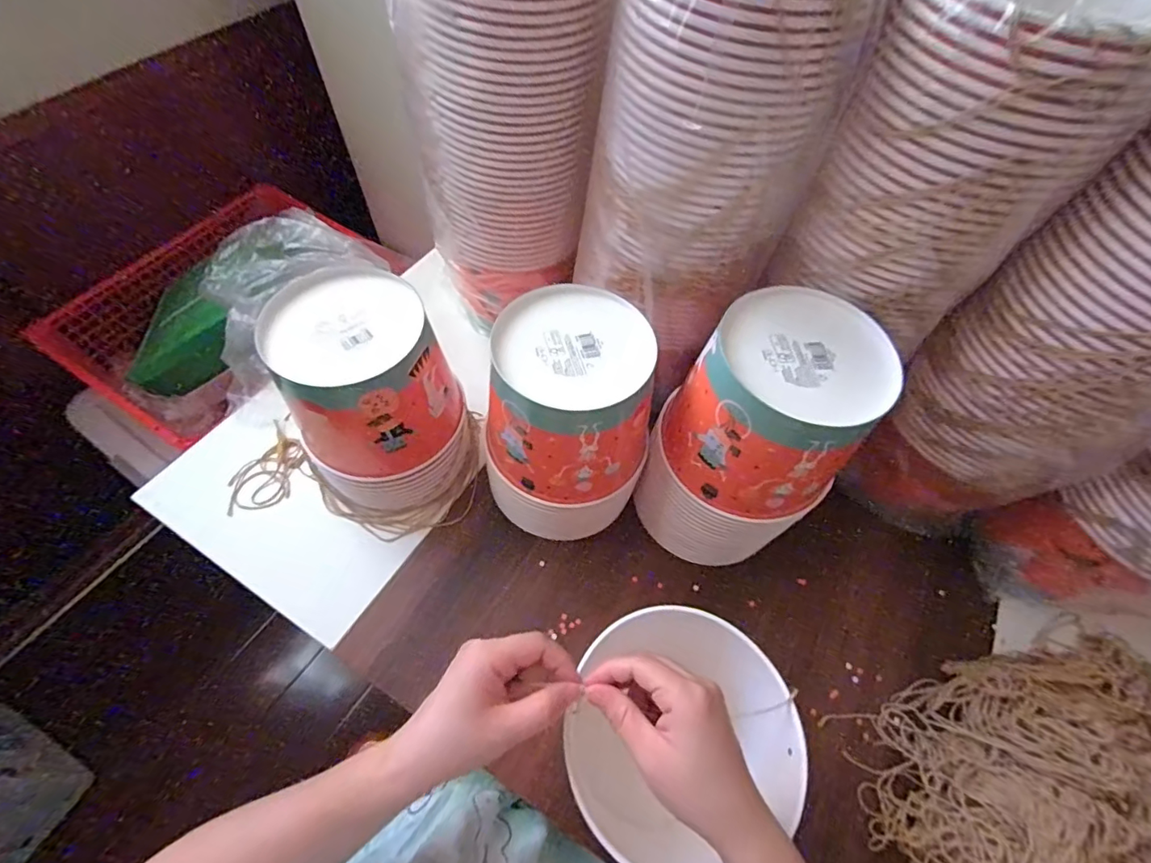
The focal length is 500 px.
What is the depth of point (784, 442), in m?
0.390
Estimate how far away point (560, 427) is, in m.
0.409
